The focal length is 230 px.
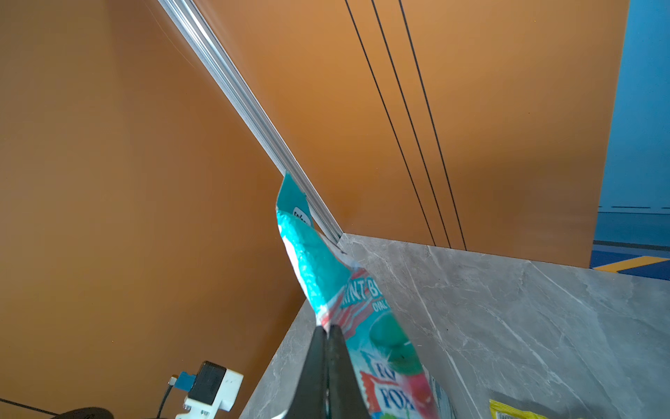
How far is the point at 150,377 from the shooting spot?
0.482 m

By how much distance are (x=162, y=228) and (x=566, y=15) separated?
0.687 metres

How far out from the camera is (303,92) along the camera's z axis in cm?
50.5

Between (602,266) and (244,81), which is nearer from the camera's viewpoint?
(602,266)

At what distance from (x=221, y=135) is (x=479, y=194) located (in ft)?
1.910

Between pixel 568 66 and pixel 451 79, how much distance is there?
124mm

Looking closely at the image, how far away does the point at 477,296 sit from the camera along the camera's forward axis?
1.641 ft

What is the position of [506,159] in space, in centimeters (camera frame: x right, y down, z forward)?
(29.1, -6.9, 38.1)

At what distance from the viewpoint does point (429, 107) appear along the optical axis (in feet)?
1.282

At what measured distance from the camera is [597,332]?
0.378 m

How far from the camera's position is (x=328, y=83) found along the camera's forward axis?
0.457 metres

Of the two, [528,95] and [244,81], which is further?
[244,81]

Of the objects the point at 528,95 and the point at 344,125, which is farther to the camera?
the point at 344,125

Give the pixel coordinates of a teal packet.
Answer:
(326, 276)

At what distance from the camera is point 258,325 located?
654 millimetres

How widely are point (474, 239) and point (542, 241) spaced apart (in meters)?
0.118

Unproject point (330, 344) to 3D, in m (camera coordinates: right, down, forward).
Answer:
(0.001, 0.045, 0.081)

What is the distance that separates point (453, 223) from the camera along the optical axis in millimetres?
540
